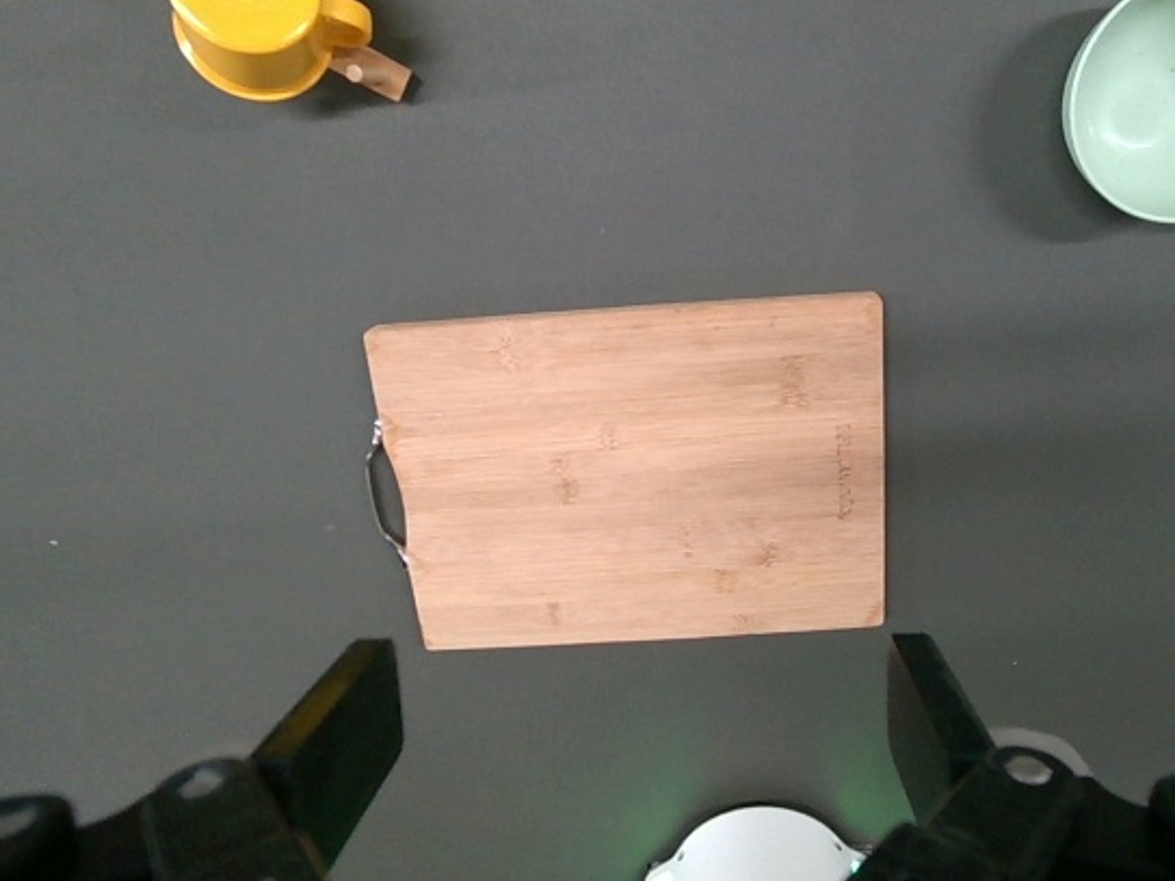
Suppose the planner mirrors the frame horizontally. Which side, left or right, holds the yellow cup?
(A) left
(B) right
Answer:
B
Suppose the right side of the image were blacked out. Would the yellow cup be hidden?
(A) yes
(B) no
Answer:
B
